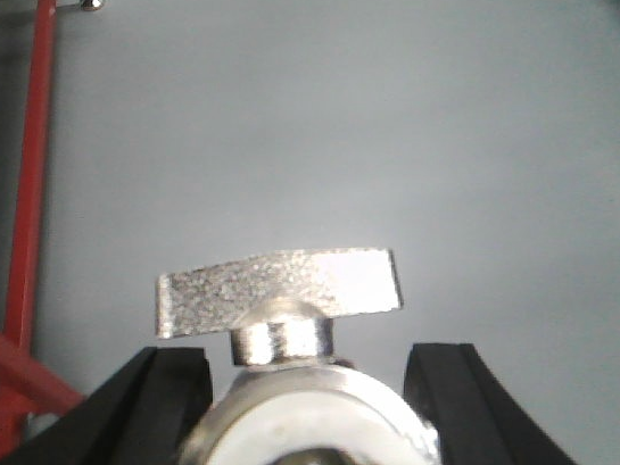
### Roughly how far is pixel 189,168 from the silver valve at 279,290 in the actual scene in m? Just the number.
1.34

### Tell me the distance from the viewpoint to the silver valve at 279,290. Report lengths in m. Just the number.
0.14

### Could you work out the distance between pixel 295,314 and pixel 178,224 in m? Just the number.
1.28

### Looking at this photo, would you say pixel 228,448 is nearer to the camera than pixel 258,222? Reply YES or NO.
YES.

